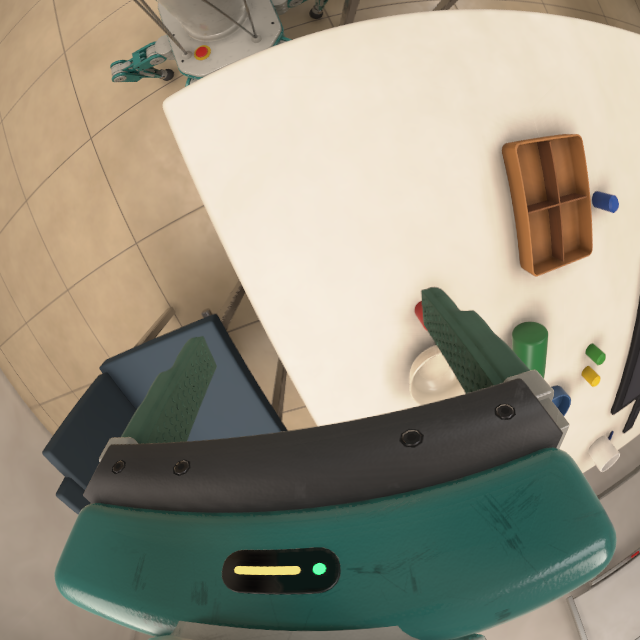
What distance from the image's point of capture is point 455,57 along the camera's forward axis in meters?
0.25

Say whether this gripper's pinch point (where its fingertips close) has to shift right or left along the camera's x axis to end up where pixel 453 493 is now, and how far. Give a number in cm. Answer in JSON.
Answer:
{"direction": "right", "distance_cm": 2.6}

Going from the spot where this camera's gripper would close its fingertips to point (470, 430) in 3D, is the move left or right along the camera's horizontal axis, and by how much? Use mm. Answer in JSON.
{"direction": "right", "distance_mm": 33}

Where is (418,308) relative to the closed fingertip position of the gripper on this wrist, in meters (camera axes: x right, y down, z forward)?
(0.133, -0.020, 0.242)

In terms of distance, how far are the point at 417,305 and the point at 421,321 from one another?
0.03m

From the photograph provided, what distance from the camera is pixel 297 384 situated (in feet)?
1.51

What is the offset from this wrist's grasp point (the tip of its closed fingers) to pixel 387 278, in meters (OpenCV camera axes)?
(0.089, -0.058, 0.234)

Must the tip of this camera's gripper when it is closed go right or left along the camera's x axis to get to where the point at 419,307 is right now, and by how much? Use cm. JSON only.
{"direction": "right", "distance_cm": 13.4}

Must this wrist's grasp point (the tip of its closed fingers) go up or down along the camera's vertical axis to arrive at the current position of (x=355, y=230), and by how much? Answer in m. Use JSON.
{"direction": "up", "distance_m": 0.111}

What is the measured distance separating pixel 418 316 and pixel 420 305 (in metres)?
0.01

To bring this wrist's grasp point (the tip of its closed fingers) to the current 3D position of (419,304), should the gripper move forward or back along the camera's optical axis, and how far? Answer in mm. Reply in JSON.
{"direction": "forward", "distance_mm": 244}

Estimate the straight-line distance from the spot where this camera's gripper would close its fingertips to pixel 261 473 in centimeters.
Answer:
10.0

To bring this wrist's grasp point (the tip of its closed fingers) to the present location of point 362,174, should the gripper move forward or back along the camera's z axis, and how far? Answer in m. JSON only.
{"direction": "forward", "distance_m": 0.174}

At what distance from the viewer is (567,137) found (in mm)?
260

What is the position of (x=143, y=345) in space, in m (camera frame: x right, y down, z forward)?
(-0.481, 0.069, 0.752)

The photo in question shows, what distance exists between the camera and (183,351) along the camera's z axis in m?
0.14

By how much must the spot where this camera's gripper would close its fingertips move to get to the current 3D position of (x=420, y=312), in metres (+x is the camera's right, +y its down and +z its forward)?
(0.133, -0.015, 0.233)

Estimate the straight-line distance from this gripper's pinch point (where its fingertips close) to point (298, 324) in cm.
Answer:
26.2

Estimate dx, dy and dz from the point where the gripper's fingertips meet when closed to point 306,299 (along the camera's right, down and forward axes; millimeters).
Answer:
(-14, -31, 244)
